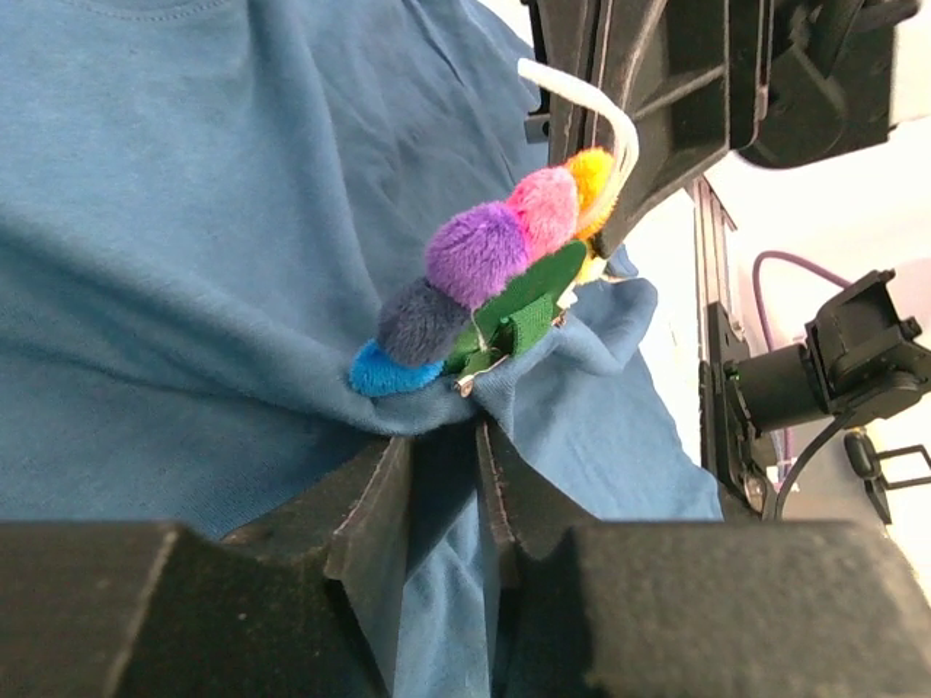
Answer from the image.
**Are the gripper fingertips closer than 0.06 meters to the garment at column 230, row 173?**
Nope.

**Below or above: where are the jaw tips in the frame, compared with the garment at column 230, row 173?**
Below.

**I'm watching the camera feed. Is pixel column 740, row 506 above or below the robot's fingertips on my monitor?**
Below.

